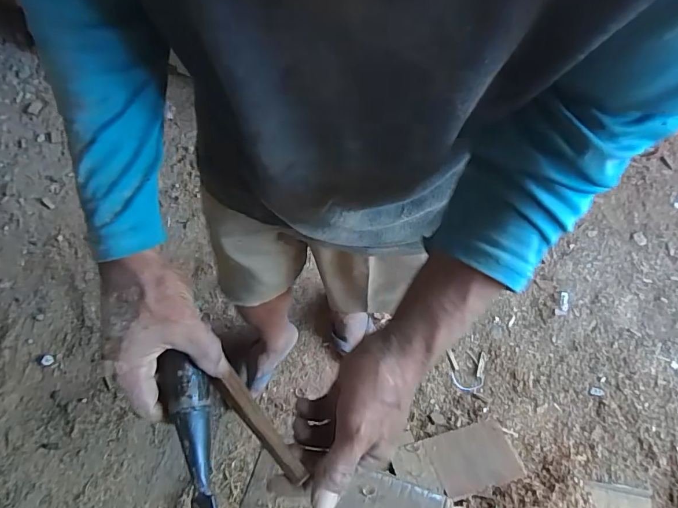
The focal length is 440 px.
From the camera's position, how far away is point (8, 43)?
1.65m

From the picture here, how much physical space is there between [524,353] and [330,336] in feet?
1.68

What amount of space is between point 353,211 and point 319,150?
12.0 cm

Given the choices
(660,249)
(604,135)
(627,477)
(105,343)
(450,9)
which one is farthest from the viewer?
(660,249)

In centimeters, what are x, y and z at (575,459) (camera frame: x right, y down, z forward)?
(55.4, 48.2, 102.2)

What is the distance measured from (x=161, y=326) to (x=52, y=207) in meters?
1.32

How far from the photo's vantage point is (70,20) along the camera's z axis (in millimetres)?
304

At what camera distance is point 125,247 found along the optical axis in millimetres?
327

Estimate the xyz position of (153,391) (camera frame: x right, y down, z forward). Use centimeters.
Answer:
(-14.6, 10.9, 34.1)

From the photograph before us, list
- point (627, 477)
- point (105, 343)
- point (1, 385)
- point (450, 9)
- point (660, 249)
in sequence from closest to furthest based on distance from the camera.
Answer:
point (450, 9) → point (105, 343) → point (627, 477) → point (1, 385) → point (660, 249)

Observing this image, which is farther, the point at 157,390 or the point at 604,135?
the point at 157,390

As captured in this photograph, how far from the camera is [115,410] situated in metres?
1.09

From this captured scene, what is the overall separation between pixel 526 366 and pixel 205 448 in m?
1.00

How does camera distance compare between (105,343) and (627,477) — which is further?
(627,477)

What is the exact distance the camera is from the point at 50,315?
121.0 centimetres

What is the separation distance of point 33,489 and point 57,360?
30.8 centimetres

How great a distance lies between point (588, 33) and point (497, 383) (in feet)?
3.44

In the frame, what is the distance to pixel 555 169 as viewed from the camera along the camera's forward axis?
29.4cm

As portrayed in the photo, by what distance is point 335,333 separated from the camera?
1.17 metres

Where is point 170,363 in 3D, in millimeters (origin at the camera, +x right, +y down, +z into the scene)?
(-136, 89, 351)

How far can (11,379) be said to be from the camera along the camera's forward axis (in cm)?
111.8

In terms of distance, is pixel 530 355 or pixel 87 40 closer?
pixel 87 40

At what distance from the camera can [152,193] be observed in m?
0.36
